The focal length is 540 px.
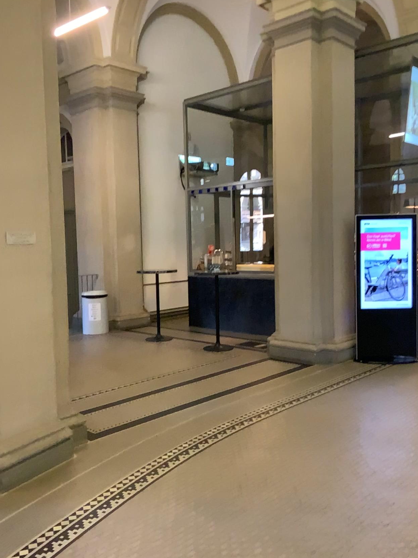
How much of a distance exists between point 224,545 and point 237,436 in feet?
4.93

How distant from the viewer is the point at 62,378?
396 cm

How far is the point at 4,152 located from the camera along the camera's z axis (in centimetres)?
346

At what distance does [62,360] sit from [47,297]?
498mm

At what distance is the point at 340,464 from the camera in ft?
11.9

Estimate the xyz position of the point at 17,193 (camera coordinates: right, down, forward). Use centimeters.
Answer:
(-127, -57, 354)

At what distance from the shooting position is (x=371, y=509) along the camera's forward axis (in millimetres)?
3036

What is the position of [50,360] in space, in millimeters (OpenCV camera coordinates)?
(-1115, 570, 3786)

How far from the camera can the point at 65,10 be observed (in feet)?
13.2

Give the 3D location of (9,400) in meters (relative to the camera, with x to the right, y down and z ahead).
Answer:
(-1.30, 0.80, 3.53)

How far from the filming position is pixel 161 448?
398 cm

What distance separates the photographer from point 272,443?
403cm

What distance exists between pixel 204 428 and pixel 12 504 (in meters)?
1.66

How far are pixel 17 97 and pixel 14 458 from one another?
2.35 metres

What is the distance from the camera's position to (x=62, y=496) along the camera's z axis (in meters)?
3.25

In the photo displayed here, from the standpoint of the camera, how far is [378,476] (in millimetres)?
3444
